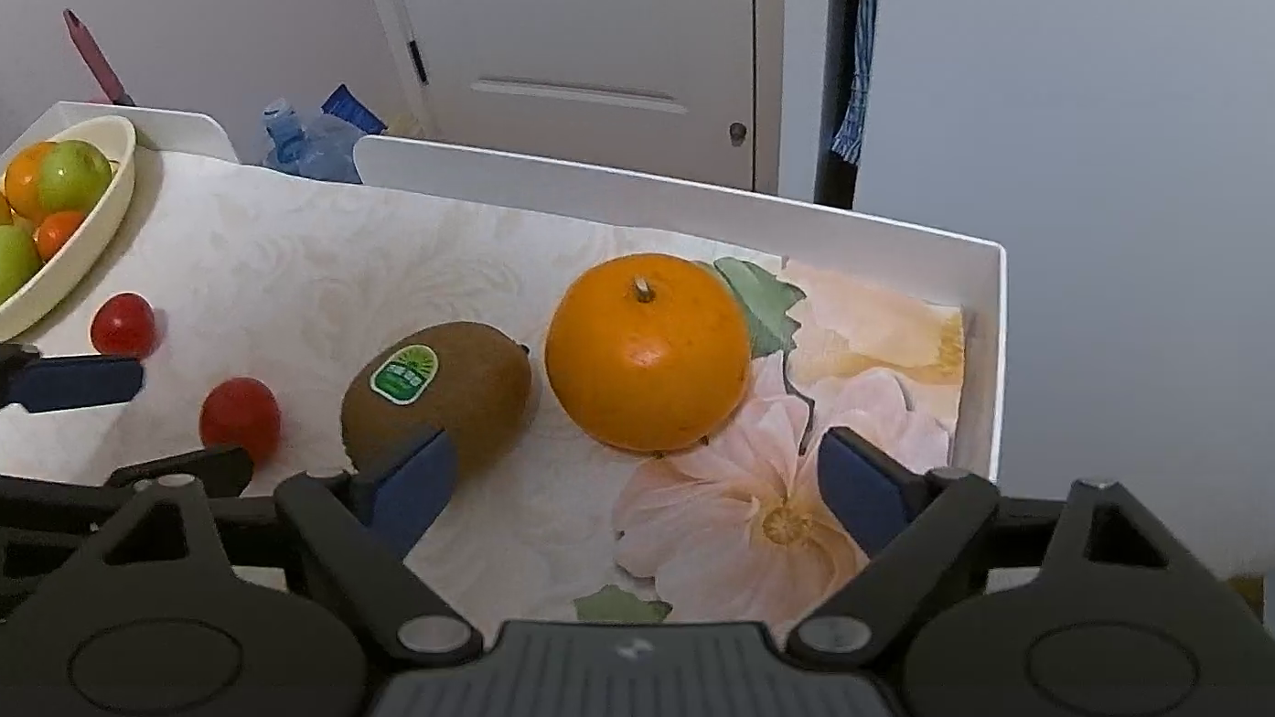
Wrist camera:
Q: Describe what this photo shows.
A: A dark gripper reaches over a table with a pale floral covering and a raised white edge. On it are a round orange fruit with a short stem, a brown kiwi with a green sticker, two small red fruits that look like cherry tomatoes, and a cream bowl of fruit at the left. Behind the table are a white door and some bluish plastic bottles.
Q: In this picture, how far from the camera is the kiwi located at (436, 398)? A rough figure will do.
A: about 7 inches
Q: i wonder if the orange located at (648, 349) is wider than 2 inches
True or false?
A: true
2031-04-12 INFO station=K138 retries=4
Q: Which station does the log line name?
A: The log line names station K138.
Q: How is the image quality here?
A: The picture is a little soft and grainy, but the main objects are easy to make out.
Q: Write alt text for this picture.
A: A robot gripper over a floral-covered table with a kiwi, a round orange fruit and small red fruits.
